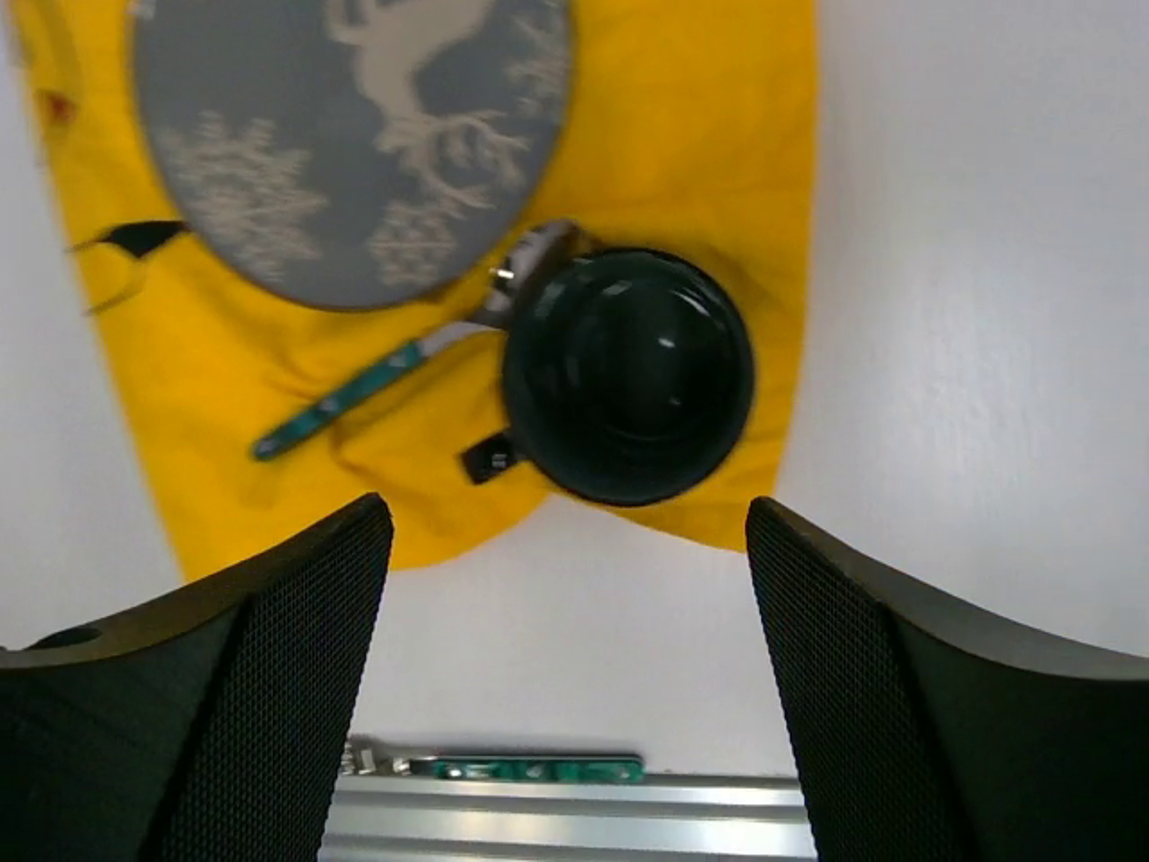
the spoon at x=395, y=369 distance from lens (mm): 336
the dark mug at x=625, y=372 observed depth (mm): 290
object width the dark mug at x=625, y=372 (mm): 94
